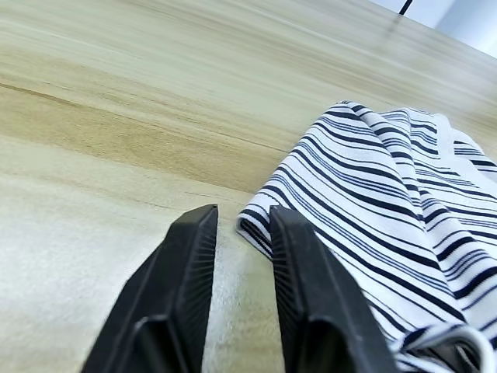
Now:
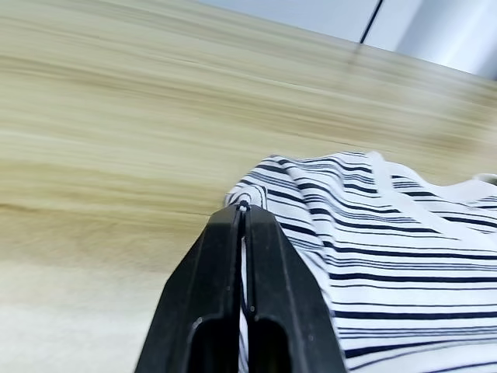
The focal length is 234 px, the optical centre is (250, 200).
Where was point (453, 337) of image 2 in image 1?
out of view
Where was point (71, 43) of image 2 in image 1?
out of view
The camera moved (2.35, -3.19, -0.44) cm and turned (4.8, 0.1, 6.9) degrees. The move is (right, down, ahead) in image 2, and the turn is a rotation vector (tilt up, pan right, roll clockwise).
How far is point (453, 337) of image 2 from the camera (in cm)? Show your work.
In image 1: out of view, so can't triangulate
Depth by eye ≈ 11.7 cm
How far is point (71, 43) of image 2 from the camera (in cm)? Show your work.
In image 1: out of view, so can't triangulate
Depth by eye ≈ 26.3 cm
